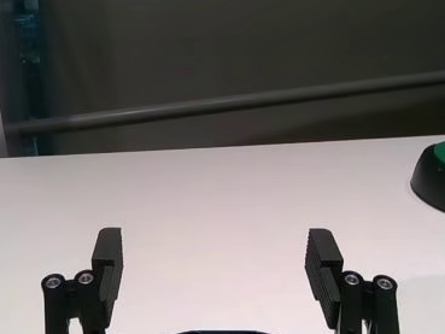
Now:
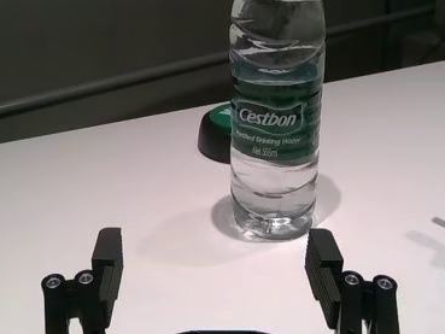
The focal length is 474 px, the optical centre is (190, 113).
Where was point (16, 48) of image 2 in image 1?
[178, 51]
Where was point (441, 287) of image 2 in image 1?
out of view
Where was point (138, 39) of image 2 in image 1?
[303, 52]
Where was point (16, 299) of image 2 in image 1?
out of view
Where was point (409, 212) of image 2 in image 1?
out of view
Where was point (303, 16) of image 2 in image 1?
out of view
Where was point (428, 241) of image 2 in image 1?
out of view
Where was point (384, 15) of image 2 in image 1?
out of view
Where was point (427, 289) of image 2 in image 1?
out of view
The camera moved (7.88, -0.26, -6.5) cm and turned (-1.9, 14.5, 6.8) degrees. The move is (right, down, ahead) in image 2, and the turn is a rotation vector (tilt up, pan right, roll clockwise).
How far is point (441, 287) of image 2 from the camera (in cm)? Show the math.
Match in image 1: out of view, so can't triangulate
Depth by eye ≈ 30.0 cm
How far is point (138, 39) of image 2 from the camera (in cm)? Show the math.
Match in image 1: (303, 52)
Lens distortion: small
Corrected for the turn = (303, 52) rotated by (1.9, -14.5, -6.8) degrees = (173, 32)
Disparity in x = 173 − 138 = 35 px
Pixels from centre = 173 − 190 = -17 px
Depth = (focal length × move right − pixels from centre × move ahead) ÷ disparity = (474 × 7.88 − (-17) × (-6.5)) ÷ 35 = (3735.12 − 110.5) ÷ 35 = 3624.62 ÷ 35 = 103.6 cm
